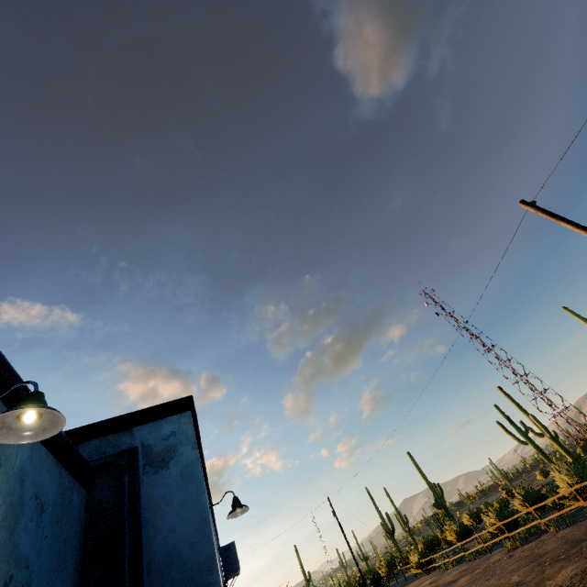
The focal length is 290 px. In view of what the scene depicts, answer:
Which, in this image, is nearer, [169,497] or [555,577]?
[169,497]

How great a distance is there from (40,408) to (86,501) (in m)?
3.29

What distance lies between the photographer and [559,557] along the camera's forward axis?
7672mm

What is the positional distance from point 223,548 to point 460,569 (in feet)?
52.9

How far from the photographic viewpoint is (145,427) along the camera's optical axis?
204 inches

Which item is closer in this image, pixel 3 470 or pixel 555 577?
pixel 3 470

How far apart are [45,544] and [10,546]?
2.25ft

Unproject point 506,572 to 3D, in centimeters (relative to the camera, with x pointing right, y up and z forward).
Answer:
(661, -865, 909)

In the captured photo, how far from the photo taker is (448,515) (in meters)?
33.4

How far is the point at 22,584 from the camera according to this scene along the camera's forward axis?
104 inches

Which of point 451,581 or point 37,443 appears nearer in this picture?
point 37,443

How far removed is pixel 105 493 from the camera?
4395 mm

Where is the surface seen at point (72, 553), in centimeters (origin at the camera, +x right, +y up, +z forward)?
(-273, -322, 363)

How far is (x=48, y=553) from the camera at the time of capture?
3111 mm

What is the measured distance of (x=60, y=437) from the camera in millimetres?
3650

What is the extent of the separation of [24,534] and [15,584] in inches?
14.5

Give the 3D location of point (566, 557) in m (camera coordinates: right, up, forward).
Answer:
(6.83, -6.60, 7.35)

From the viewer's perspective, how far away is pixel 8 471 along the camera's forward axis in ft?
8.94

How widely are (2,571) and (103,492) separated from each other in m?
2.15

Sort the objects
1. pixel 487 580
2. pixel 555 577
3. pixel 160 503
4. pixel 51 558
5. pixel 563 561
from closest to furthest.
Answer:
pixel 51 558 → pixel 160 503 → pixel 555 577 → pixel 563 561 → pixel 487 580

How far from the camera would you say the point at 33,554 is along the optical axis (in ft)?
9.40

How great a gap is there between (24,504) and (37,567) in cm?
64

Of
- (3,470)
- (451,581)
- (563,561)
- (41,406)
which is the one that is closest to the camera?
(41,406)
